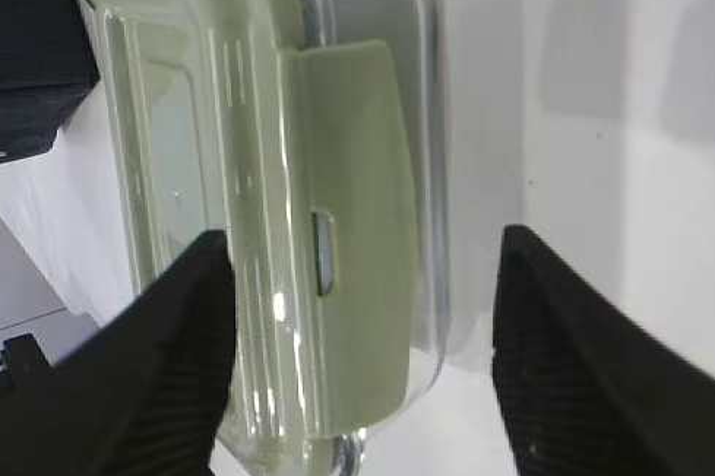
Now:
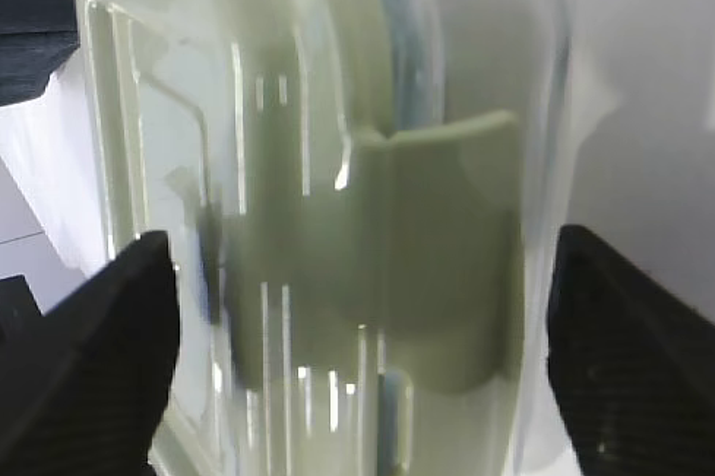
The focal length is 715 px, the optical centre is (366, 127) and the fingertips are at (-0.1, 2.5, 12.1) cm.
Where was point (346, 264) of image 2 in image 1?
[282, 135]
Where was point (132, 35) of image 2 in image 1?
[137, 33]
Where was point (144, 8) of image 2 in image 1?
[147, 7]
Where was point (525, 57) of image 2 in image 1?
[404, 25]
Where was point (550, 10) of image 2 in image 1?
out of view
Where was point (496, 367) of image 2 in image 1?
[396, 212]
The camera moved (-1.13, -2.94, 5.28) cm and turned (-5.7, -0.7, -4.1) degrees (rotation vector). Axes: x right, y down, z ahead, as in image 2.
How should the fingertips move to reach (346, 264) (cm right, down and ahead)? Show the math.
In image 1: (282, 135)
Lens distortion: small
Without the rotation = (282, 135) rotated by (5.7, 0.7, 4.1) degrees = (293, 58)
Disparity in y = 58 − 264 = -206 px
Pixels from centre = 58 − 127 = -69 px
Depth = (focal length × move down − pixels from centre × move ahead) ÷ disparity = (715 × (-2.94) − (-69) × 5.28) ÷ (-206) = (-2102.1 − (-364.32)) ÷ (-206) = -1737.78 ÷ (-206) = 8.4 cm
Right of the camera = (x − centre x) × depth ÷ focal length = (346 − 366) × 8.4 ÷ 715 = -0.2 cm
Down from the camera = (y − centre y) × depth ÷ focal length = (264 − 127) × 8.4 ÷ 715 = 1.6 cm
From the fingertips = (right, down, depth) − fingertips = (-0.2, 1.6, 8.4) − (-0.1, 2.5, 12.1) = (-0.1, -0.9, -3.7) cm
Would the fingertips close on that exact spot? no
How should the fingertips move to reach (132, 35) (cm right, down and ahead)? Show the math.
In image 1: (137, 33)
Lens distortion: small
Without the rotation = (137, 33) rotated by (5.7, 0.7, 4.1) degrees = (152, -56)
Disparity in y = -56 − 35 = -91 px
Pixels from centre = -56 − 127 = -183 px
Depth = (focal length × move down − pixels from centre × move ahead) ÷ disparity = (715 × (-2.94) − (-183) × 5.28) ÷ (-91) = (-2102.1 − (-966.24)) ÷ (-91) = -1135.86 ÷ (-91) = 12.5 cm
Right of the camera = (x − centre x) × depth ÷ focal length = (132 − 366) × 12.5 ÷ 715 = -4.1 cm
Down from the camera = (y − centre y) × depth ÷ focal length = (35 − 127) × 12.5 ÷ 715 = -1.6 cm
From the fingertips = (right, down, depth) − fingertips = (-4.1, -1.6, 12.5) − (-0.1, 2.5, 12.1) = (-4.0, -4.1, 0.4) cm
Would the fingertips close on that exact spot? no
